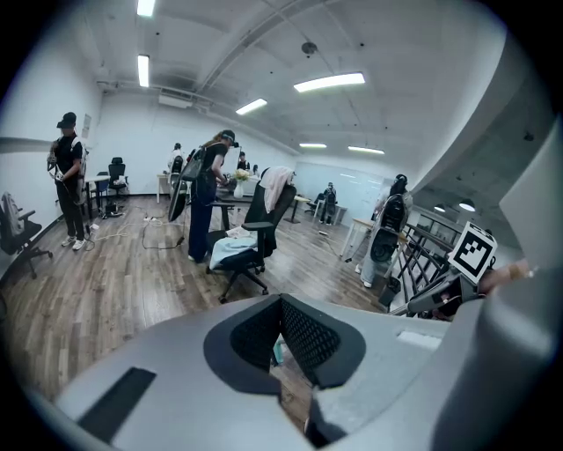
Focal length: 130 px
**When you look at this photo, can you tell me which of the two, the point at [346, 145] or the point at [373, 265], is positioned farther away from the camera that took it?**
point at [346, 145]

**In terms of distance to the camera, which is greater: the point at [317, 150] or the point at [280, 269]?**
point at [317, 150]

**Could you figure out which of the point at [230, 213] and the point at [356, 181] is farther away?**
point at [356, 181]

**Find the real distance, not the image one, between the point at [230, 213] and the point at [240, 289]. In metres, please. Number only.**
2.48

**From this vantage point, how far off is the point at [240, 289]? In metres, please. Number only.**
1.19

